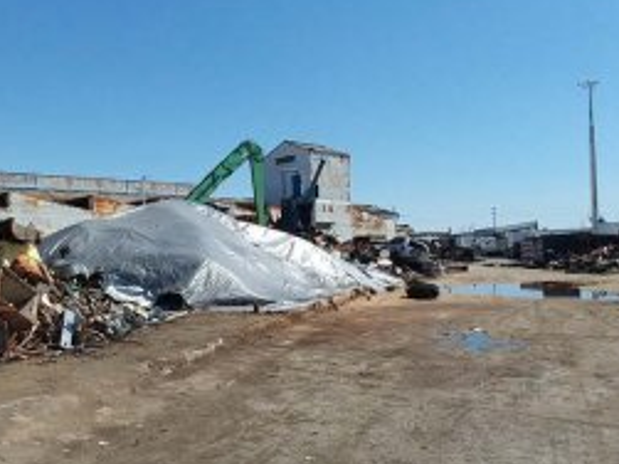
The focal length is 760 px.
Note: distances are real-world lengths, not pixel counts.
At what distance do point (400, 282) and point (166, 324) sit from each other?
14.2m

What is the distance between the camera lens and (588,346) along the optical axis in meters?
12.6

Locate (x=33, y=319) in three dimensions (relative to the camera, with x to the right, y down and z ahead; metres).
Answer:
(-4.47, 1.42, 11.96)

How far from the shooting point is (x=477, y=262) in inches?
2067

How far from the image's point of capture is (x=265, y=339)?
45.8 ft

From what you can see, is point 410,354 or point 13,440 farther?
point 410,354

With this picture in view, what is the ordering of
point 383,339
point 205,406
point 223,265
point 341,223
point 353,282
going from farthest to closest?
point 341,223 → point 353,282 → point 223,265 → point 383,339 → point 205,406

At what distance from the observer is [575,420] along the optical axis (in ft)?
25.0

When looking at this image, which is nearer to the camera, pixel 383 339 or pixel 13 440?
pixel 13 440

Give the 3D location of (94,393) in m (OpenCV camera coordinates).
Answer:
(-2.58, 1.94, 8.87)

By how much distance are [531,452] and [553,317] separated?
11.2 m

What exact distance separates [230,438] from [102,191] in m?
51.7

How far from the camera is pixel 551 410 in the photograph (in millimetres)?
8054

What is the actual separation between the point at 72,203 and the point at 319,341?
56.4 feet

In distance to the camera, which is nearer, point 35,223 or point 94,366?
point 94,366

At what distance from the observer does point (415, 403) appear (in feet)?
27.8

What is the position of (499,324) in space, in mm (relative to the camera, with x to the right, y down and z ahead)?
(3858, 1936, 15921)

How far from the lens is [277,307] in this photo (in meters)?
18.6

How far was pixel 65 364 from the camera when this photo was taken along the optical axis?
10662 millimetres

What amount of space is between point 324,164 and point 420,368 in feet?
140

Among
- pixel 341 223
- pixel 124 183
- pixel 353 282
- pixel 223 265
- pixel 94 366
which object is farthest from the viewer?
pixel 124 183

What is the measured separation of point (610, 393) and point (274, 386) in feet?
12.9

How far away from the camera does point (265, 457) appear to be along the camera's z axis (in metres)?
6.44
